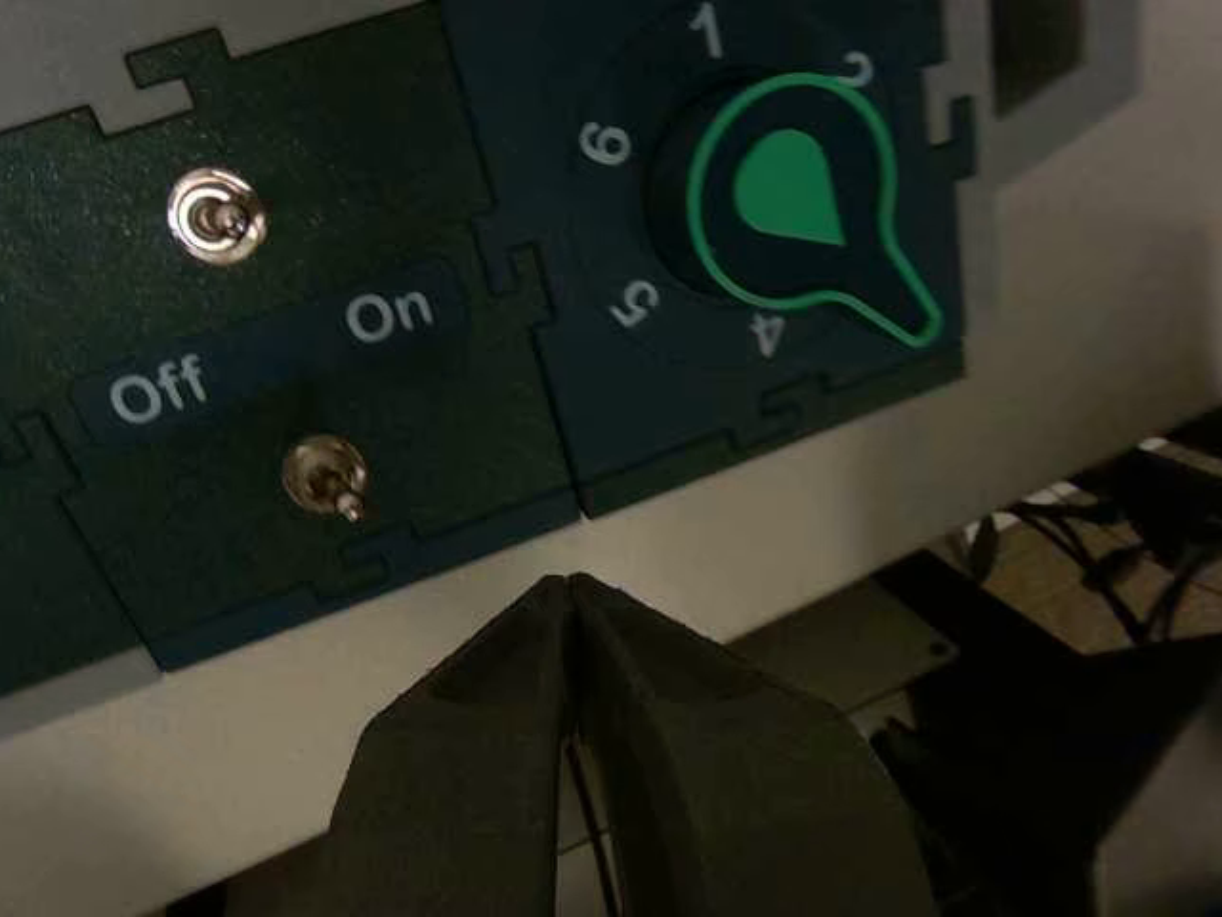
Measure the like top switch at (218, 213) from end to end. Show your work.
Physical size ≈ 1.6 cm
Endpoints: (184, 247), (248, 184)
Size in the image = √((248 - 184)² + (247 - 184)²) = 90 px
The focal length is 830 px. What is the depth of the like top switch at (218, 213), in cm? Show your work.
Depth = focal length · physical size / size in the image = 830 · 1.6 / 90 = 14.8 cm
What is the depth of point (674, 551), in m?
0.301
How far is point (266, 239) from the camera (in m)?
0.153
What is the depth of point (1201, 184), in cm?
29.8
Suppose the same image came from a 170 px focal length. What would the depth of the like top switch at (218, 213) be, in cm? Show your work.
Depth = focal length · physical size / size in the image = 170 · 1.6 / 90 = 3.0 cm
